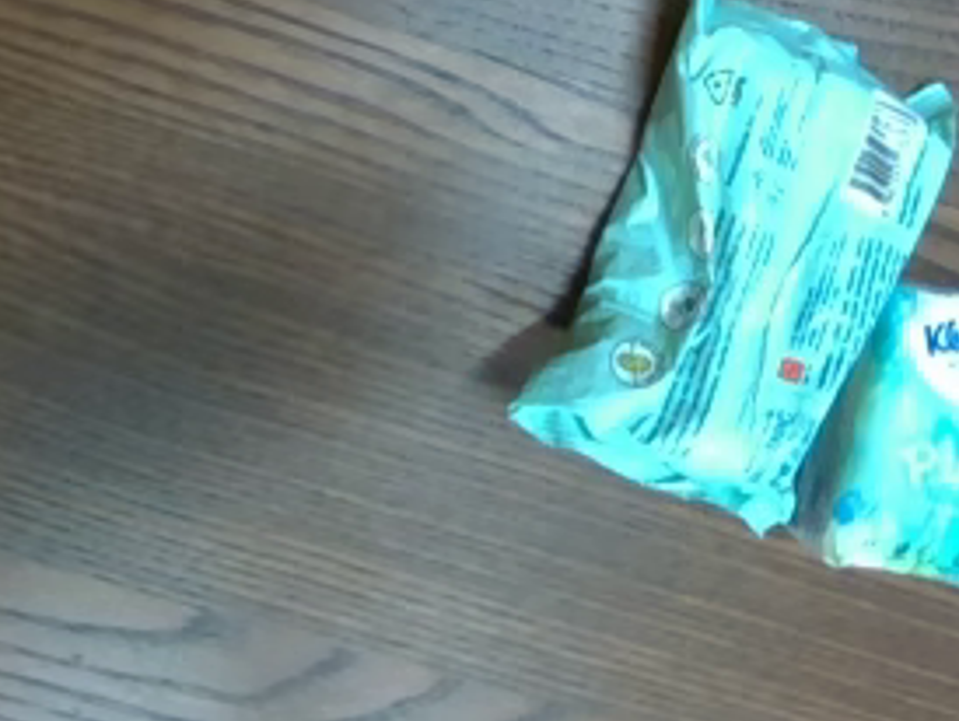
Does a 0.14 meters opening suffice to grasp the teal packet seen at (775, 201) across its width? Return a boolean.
true
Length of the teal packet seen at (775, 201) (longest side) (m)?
0.119 meters
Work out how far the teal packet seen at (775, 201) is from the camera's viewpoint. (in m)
0.273 meters
